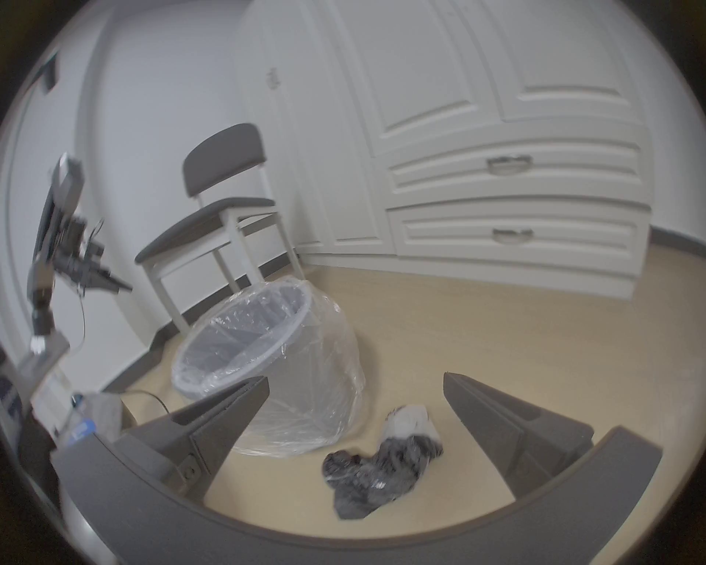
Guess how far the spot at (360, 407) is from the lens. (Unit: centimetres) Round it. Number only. 33
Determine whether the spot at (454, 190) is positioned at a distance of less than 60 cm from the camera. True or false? True.
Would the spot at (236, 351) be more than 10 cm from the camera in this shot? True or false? True.
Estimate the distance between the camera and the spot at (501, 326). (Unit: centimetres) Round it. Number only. 38
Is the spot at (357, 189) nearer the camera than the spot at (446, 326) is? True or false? False.
